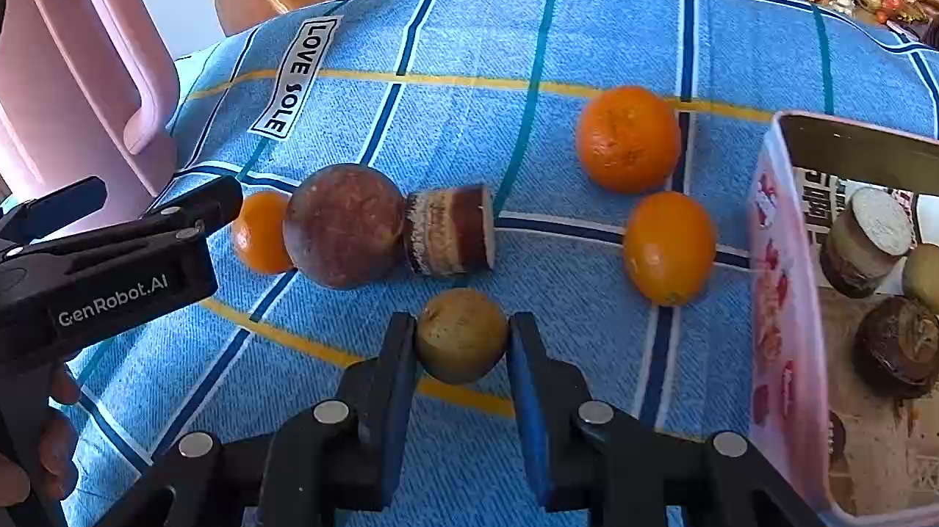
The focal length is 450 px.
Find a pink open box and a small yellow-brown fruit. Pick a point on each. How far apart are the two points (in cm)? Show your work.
Pink open box: at (776, 291), depth ≈ 11.4 cm
Small yellow-brown fruit: at (461, 335), depth ≈ 10.6 cm
Difference in the image plane ≈ 9.9 cm
Depth difference = 11.4 - 10.6 = 0.8 cm
Distance = sqrt(difference in the image plane^2 + depth difference^2) = sqrt(9.9^2 + 0.8^2) = 9.9 cm
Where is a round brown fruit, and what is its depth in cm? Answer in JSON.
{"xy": [346, 227], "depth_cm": 15.5}
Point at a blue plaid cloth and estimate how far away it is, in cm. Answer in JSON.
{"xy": [526, 34], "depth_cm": 23.0}
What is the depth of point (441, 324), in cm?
10.8
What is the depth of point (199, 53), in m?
0.39
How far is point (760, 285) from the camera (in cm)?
13.1
